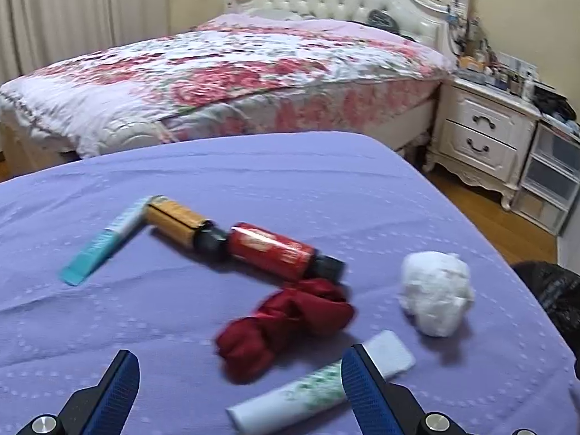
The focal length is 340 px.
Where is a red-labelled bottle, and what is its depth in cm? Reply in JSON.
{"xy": [289, 259], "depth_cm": 19.2}
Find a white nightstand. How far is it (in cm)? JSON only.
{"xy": [484, 128], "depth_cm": 124.1}
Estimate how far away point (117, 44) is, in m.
2.293
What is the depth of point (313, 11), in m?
1.805
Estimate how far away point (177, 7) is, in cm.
246.2
